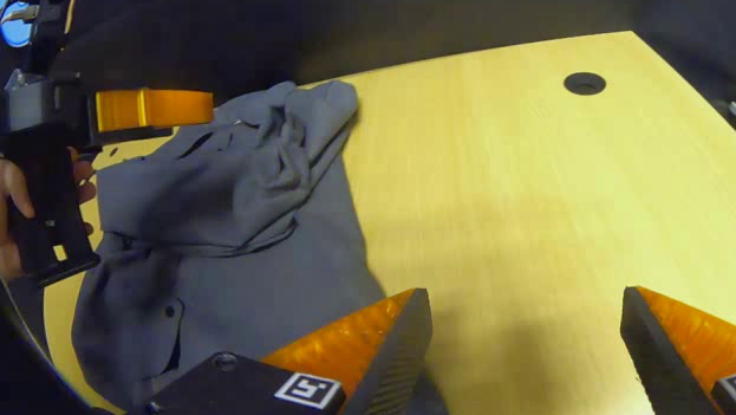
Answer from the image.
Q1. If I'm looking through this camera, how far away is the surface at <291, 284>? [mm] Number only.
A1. 331

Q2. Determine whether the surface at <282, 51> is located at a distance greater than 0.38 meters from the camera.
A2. yep

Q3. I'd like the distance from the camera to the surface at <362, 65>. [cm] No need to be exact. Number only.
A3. 53

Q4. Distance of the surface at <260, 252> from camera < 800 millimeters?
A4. yep

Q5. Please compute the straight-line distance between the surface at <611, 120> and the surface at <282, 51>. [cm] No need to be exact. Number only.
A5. 45

